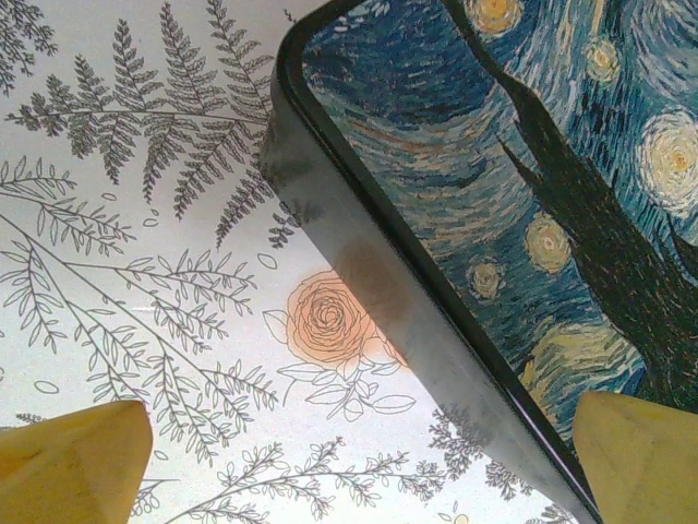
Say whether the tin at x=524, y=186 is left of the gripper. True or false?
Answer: false
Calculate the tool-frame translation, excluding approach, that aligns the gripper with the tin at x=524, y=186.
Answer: right by 4.2cm and up by 4.2cm
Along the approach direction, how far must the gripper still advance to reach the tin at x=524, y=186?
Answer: 3.8cm
